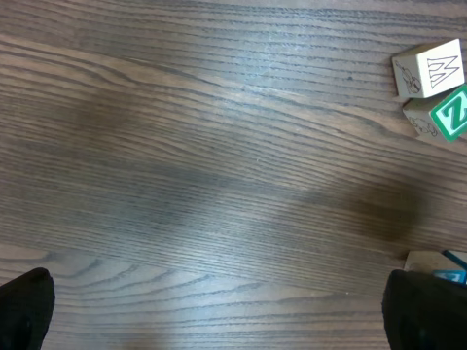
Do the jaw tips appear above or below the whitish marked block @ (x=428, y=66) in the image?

The jaw tips appear below the whitish marked block @ (x=428, y=66) in the image.

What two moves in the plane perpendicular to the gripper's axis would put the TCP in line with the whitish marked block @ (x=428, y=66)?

The sideways and vertical offset from the gripper's axis to the whitish marked block @ (x=428, y=66) is 142 mm to the right and 46 mm up.

